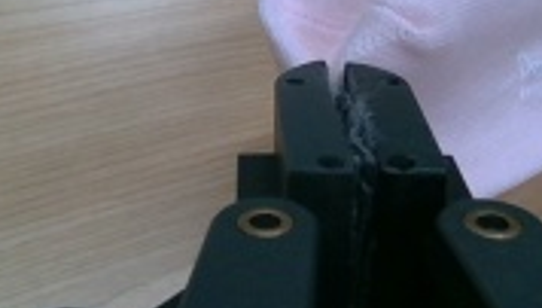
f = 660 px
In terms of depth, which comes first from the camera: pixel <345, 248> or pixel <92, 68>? Pixel <345, 248>.
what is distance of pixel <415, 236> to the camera Approximately 8.3 centimetres.
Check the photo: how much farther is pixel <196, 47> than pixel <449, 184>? Approximately 9.9 centimetres.
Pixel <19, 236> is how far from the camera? Approximately 14.6 centimetres.
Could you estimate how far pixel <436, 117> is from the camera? Approximately 12.6 centimetres.
